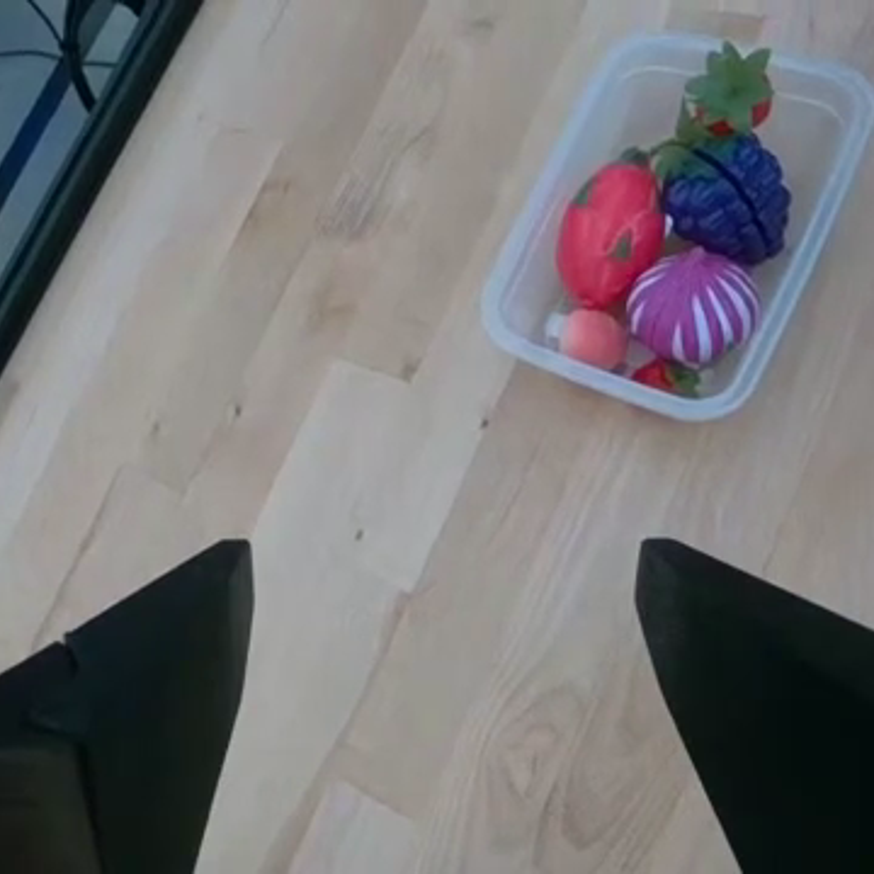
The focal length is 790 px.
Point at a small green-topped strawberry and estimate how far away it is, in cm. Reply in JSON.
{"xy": [727, 93], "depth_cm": 33.5}
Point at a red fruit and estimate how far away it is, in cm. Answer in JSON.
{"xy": [613, 219], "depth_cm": 35.1}
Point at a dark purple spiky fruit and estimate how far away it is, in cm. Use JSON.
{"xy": [727, 195], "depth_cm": 33.2}
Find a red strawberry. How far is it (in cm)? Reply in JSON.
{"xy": [661, 375], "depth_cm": 35.0}
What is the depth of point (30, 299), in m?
0.490
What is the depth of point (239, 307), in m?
0.451
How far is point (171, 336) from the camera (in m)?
0.460
